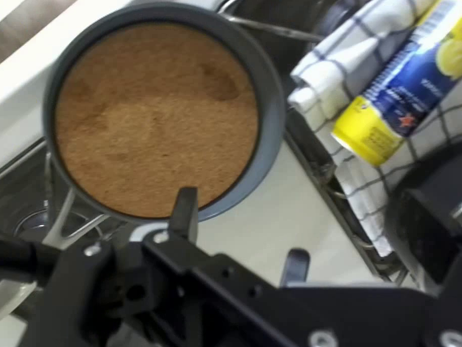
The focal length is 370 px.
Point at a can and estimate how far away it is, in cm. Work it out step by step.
Position in the image: (418, 80)
Endpoints: (394, 57), (441, 100)
Size in the image = sqrt((441 - 394)**2 + (100 - 57)**2) = 64 px
Actual size ~ 5.3 cm
Distance = focal length * actual size / size in the image = 370 * 5.3 / 64 = 30.6 cm
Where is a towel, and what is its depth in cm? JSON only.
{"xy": [458, 121], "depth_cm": 39.7}
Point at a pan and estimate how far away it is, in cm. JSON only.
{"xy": [272, 121], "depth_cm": 35.6}
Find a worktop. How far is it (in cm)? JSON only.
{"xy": [271, 233], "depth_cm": 47.0}
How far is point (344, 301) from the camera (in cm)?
9.1
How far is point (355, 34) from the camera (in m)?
0.315
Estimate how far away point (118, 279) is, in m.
0.099
